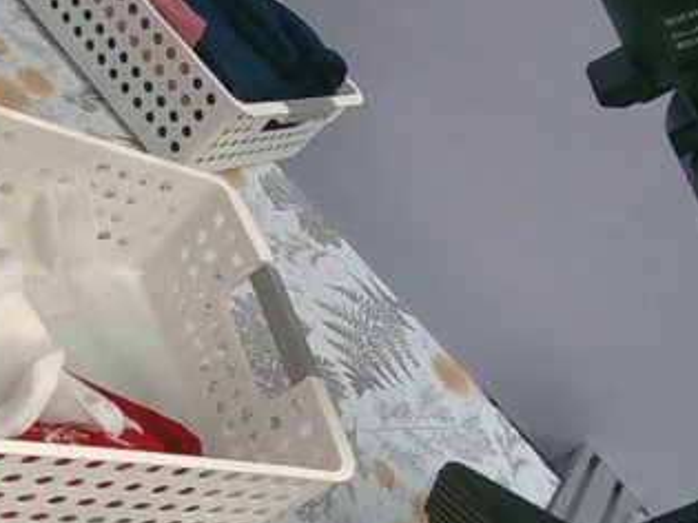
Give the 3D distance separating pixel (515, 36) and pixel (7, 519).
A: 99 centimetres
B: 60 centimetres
B
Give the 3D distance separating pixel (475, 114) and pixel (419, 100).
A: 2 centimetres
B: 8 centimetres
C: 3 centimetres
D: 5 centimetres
D
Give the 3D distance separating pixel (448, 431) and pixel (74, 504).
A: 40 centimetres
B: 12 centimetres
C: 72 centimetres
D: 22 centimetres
A
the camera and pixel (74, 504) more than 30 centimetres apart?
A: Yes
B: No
A
